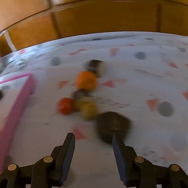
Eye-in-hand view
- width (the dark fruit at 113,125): 5 cm
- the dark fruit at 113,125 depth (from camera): 16 cm
